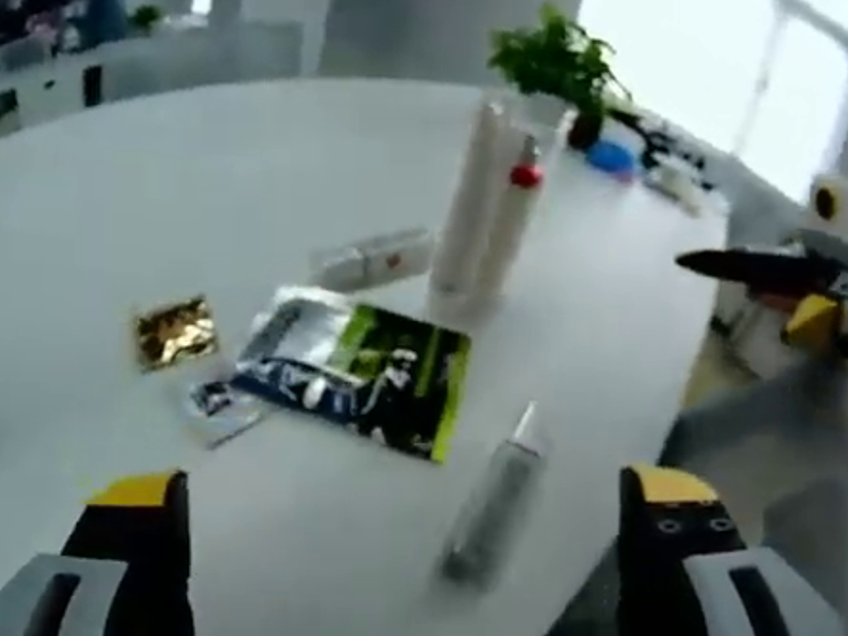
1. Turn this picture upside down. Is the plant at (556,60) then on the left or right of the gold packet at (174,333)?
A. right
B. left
B
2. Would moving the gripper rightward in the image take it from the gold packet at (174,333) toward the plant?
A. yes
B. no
A
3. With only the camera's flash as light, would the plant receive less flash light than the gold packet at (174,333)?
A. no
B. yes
B
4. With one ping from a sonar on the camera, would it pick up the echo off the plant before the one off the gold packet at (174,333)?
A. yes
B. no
B
